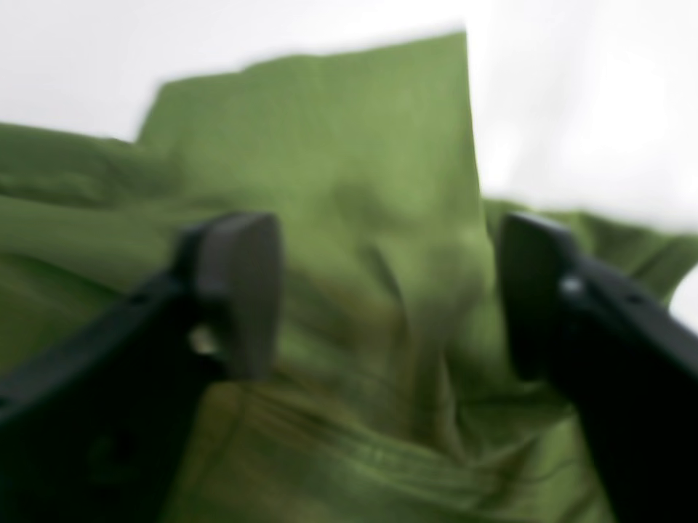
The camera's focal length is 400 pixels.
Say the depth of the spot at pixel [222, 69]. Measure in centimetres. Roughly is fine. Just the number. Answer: 21
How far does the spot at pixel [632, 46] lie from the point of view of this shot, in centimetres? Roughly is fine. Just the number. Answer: 16
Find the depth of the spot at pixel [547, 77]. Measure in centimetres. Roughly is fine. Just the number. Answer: 17
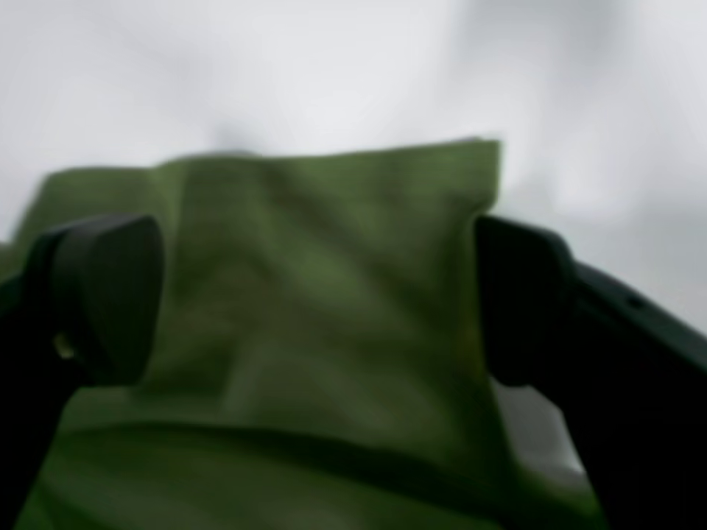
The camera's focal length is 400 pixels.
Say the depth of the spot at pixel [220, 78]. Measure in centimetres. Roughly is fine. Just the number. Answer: 13
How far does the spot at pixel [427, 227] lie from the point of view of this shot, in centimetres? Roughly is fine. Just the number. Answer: 10
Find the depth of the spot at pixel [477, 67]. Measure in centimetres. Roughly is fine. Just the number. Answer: 12
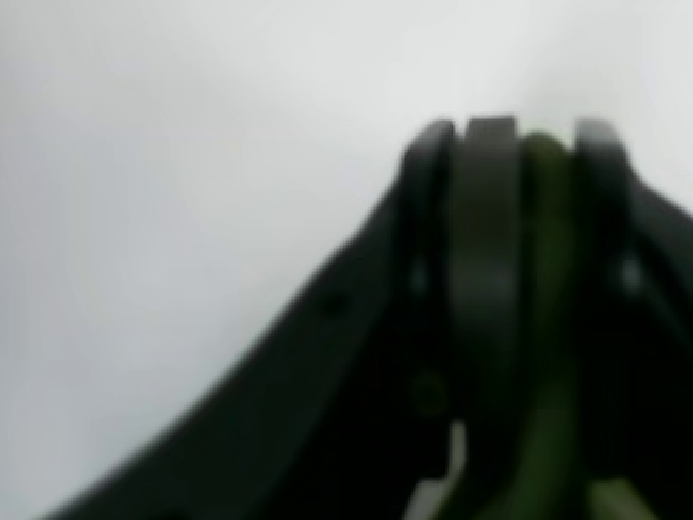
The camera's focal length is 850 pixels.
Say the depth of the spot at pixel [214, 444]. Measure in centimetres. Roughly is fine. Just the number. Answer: 7
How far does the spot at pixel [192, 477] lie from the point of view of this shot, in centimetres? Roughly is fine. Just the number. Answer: 7
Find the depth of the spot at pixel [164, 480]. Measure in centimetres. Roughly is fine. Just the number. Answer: 7
